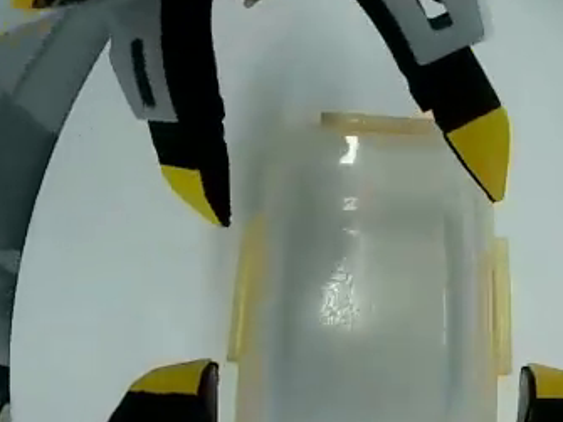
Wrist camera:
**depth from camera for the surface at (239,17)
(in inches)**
About 13.0 in from the camera.

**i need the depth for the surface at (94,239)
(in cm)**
Somewhere near 25.9 cm.

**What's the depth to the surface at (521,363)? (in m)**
Somewhere near 0.169 m.

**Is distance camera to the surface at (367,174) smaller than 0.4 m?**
Yes.

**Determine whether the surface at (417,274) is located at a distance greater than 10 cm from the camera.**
Yes.

